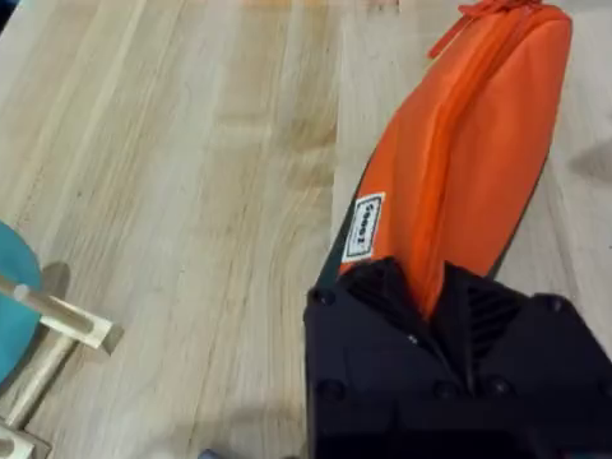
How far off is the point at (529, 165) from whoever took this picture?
22.5 centimeters.
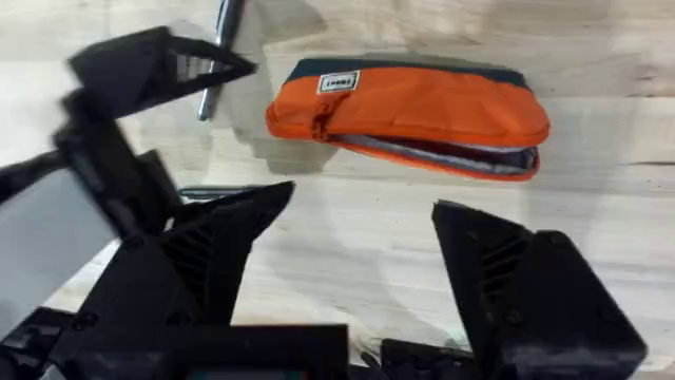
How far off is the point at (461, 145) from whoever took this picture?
27.4 centimeters.
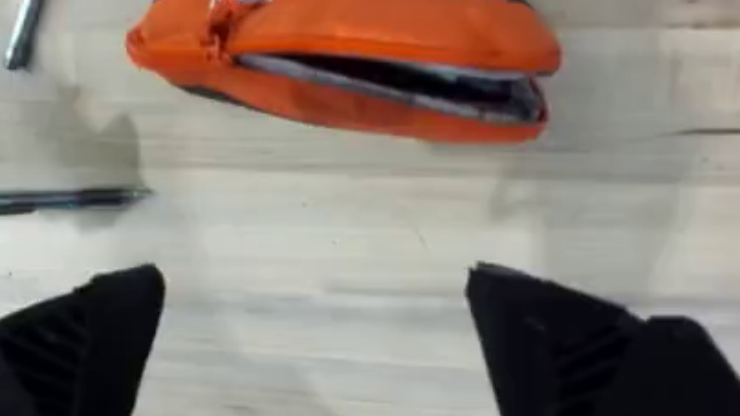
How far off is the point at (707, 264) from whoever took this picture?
44.5 centimeters.
